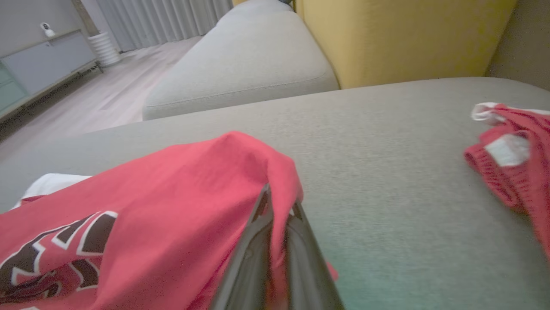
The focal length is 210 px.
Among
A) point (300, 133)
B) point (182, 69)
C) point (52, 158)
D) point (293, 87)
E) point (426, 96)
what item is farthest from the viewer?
point (182, 69)

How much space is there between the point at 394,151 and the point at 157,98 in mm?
599

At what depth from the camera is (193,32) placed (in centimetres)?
321.2

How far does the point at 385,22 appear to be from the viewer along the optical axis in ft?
1.278

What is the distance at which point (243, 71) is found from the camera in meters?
0.563

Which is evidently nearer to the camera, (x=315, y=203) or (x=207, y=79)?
(x=315, y=203)

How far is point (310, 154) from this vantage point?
23.6cm

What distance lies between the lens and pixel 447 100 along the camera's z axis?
0.287m

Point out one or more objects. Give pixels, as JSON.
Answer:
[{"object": "shirt", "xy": [172, 193]}]

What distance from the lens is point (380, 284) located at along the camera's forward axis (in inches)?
5.56

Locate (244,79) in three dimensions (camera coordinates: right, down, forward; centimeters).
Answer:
(-8.0, -24.1, 54.6)

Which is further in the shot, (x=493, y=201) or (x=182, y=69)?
(x=182, y=69)

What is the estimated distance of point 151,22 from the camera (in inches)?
121.99

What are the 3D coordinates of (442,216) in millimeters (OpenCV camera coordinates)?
(134, 35, 166)

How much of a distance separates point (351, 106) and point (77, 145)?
1.573 feet

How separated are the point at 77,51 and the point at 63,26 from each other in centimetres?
53.2

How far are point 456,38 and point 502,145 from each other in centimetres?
39.8

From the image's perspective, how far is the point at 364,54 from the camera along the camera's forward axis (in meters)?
0.443
